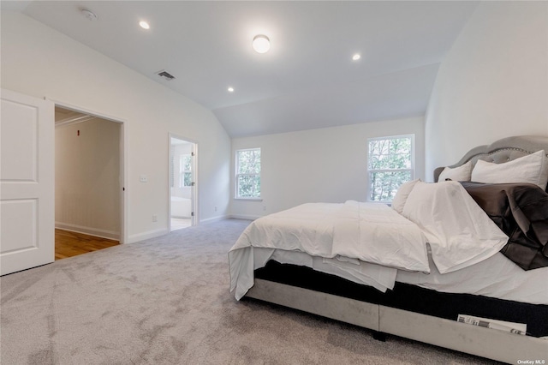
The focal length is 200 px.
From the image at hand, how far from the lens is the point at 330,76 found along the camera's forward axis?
11.2 ft

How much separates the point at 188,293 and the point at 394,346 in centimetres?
161

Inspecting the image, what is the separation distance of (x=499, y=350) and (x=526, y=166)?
3.44 feet

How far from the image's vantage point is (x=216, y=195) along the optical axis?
5312 mm

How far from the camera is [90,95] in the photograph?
9.38 feet

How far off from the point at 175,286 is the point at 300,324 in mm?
1250

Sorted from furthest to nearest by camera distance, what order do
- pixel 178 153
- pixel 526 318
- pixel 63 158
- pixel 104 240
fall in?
pixel 178 153, pixel 63 158, pixel 104 240, pixel 526 318

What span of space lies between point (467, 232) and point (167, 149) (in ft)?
14.4

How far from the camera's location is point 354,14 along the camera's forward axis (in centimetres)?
217

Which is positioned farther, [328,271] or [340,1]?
[340,1]

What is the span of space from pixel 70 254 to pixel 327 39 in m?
4.60

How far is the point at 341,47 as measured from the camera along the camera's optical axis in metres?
2.68

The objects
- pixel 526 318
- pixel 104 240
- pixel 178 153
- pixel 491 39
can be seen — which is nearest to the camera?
pixel 526 318

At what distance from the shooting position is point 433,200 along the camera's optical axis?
1283 mm

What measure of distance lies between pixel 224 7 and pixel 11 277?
3609mm

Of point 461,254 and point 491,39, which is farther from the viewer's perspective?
point 491,39

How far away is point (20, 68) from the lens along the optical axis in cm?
226

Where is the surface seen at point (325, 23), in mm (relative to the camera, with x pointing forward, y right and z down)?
(2295, 604, -1853)

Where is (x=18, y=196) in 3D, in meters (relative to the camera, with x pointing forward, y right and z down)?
(2.19, -2.85, 0.16)

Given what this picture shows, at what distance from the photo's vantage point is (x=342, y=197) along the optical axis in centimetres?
464

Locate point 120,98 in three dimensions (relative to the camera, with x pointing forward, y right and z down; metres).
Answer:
(3.21, -2.51, -1.36)

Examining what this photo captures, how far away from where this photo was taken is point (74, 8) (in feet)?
7.21

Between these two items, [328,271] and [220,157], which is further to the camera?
[220,157]
